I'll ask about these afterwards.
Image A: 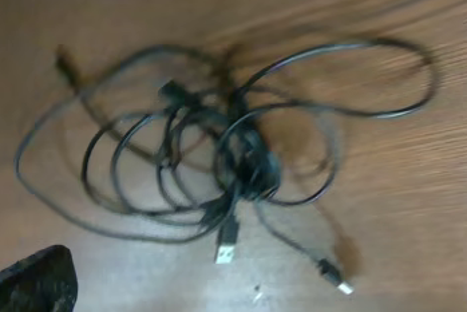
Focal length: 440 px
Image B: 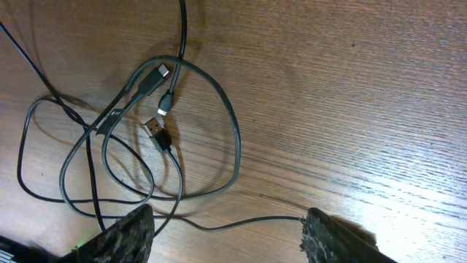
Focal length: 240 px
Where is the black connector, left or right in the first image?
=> right
